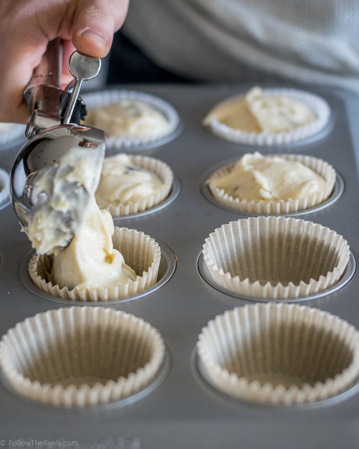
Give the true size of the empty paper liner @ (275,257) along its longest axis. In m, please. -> 0.070 m
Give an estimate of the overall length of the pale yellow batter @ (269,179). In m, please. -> 0.062 m
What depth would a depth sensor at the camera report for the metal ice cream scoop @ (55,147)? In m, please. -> 0.349 m
